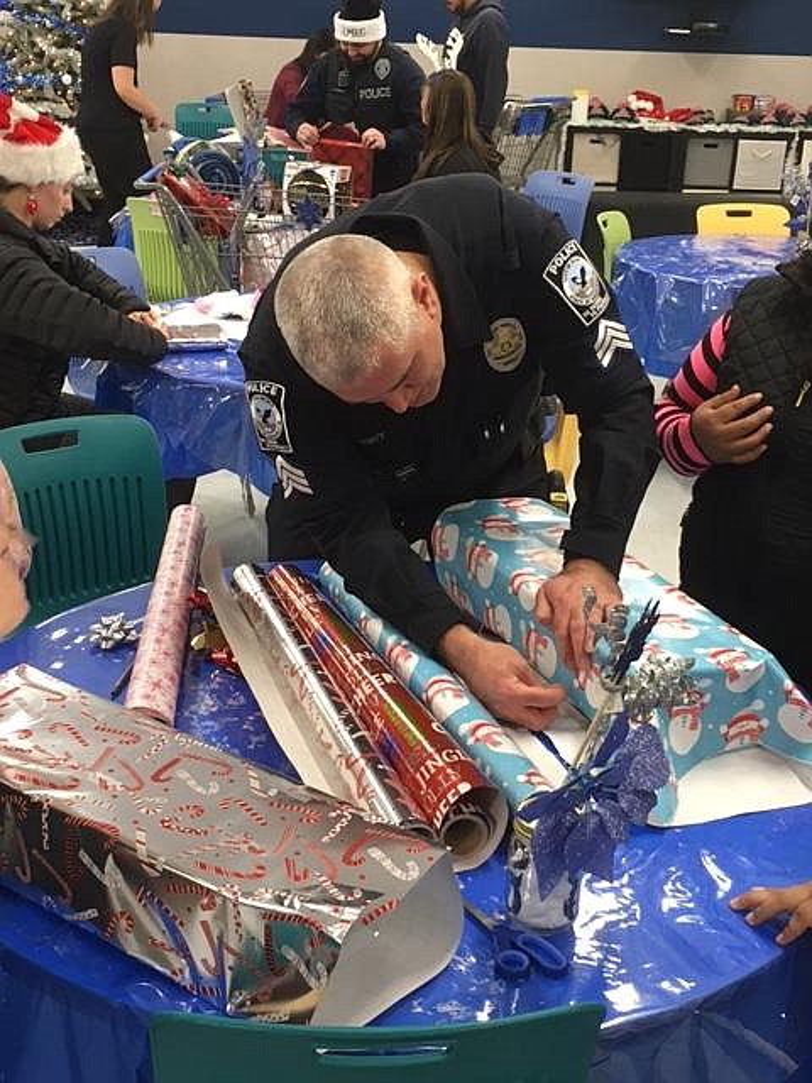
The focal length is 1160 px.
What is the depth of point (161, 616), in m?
1.535
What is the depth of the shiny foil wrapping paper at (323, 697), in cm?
133.5
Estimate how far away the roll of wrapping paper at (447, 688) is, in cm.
128.7
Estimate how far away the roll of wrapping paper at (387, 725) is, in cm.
121.8
